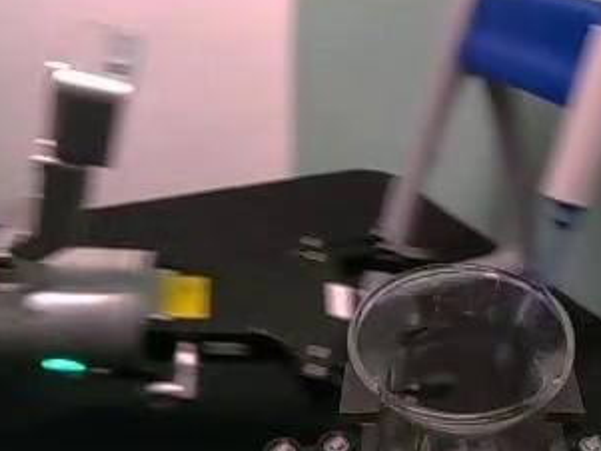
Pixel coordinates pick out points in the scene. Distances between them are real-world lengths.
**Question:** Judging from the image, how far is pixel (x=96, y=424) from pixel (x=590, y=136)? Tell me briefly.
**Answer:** ~0.344 meters

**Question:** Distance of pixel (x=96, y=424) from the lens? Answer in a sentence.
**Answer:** I'd say 0.521 meters.

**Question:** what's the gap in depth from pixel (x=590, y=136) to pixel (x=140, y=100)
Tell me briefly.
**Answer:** By about 0.642 meters.

